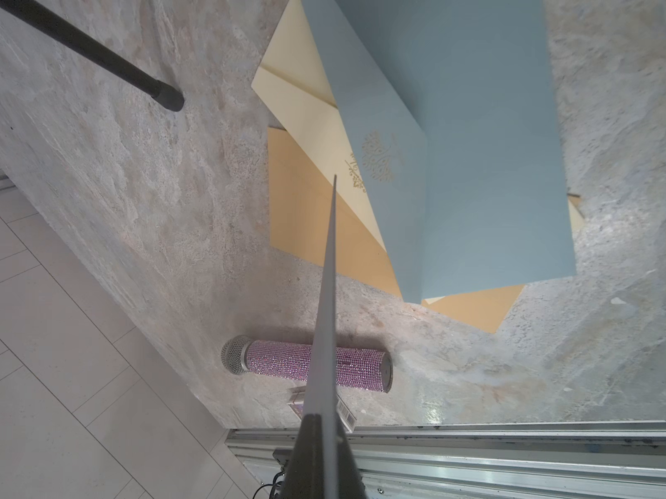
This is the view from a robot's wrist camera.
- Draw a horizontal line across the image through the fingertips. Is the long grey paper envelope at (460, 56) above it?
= yes
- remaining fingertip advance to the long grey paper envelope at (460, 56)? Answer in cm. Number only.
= 13
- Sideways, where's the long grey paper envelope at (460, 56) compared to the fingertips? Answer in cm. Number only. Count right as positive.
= +8
